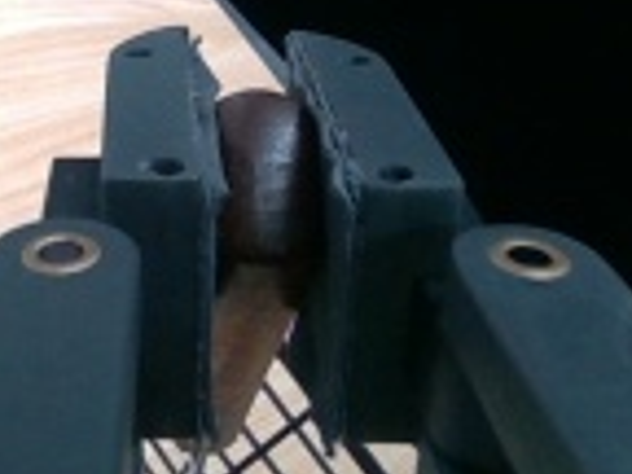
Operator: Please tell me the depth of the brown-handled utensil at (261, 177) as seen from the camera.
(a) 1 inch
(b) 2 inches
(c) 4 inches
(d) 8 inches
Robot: c
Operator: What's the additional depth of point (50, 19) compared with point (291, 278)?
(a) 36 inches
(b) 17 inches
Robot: b
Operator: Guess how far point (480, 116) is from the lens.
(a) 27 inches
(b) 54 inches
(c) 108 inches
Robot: b
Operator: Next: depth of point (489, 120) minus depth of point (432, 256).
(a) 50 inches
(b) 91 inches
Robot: a
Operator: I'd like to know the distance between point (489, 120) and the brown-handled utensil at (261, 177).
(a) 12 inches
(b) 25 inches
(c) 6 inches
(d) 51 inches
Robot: d
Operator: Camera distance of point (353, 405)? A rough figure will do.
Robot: 4 inches.
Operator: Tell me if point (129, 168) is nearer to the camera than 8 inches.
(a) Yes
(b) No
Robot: a
